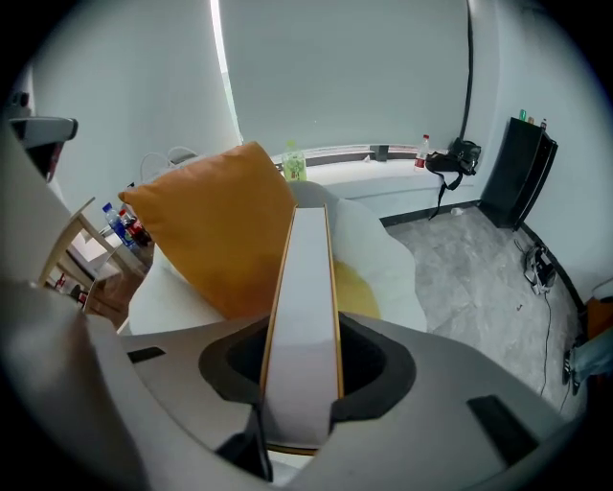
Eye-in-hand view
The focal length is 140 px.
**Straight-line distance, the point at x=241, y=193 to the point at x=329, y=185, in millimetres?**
472 millimetres

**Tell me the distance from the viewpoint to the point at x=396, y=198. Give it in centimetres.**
78.4 centimetres

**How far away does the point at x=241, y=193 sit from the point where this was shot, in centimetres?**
26.8 centimetres

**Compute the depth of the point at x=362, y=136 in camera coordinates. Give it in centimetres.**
70.3 centimetres

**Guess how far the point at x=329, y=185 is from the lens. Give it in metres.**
0.647 metres

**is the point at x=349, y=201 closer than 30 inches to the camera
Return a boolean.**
true

